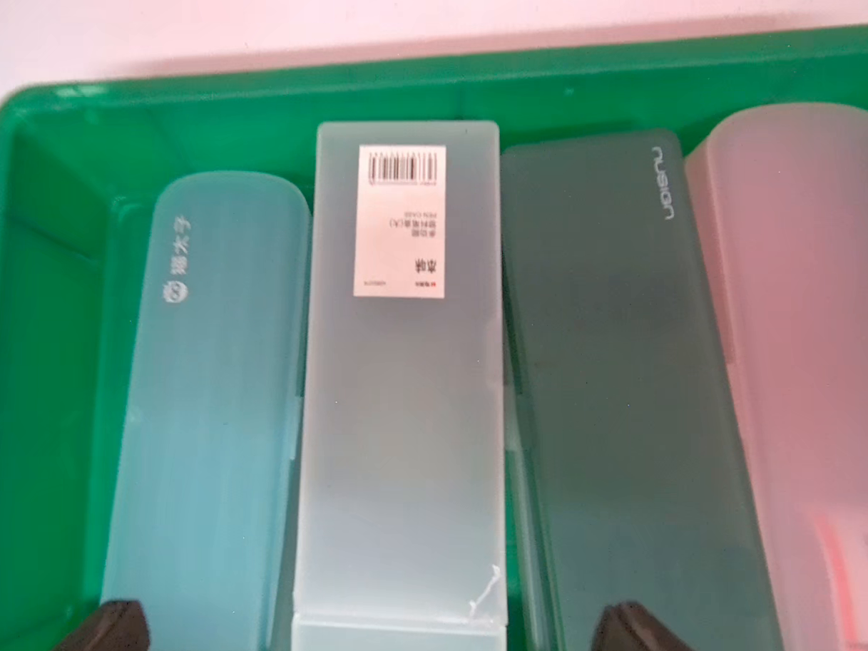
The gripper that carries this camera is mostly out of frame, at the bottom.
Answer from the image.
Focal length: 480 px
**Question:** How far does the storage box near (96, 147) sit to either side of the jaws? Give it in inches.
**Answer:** left by 5.1 in

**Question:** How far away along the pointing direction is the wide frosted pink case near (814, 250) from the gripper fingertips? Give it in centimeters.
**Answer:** 11.6 cm

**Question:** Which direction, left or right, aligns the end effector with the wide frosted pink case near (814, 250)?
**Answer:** right

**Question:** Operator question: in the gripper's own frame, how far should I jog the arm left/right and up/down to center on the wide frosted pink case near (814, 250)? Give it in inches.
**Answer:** right by 6.2 in and up by 1.6 in

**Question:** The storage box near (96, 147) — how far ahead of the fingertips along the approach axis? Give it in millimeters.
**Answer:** 165 mm

